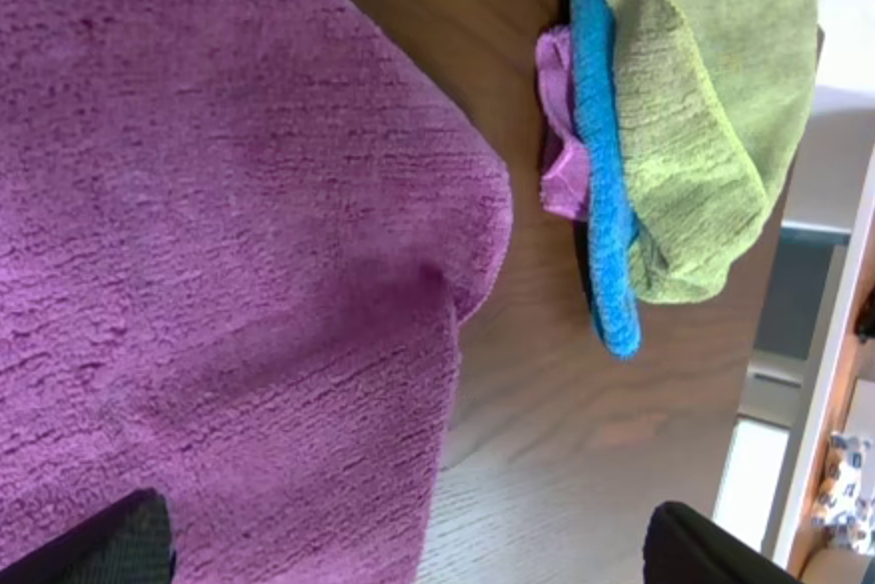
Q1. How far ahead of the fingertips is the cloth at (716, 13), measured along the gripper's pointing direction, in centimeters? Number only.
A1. 23.1

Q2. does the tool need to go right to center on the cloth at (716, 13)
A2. yes

